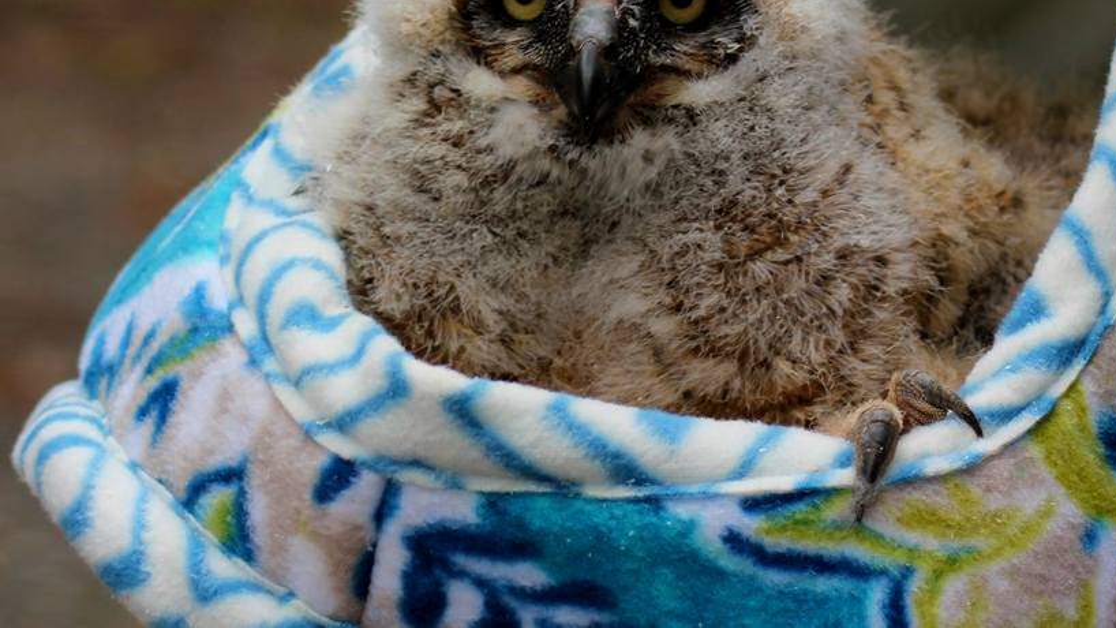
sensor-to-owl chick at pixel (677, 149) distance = 51 centimeters.
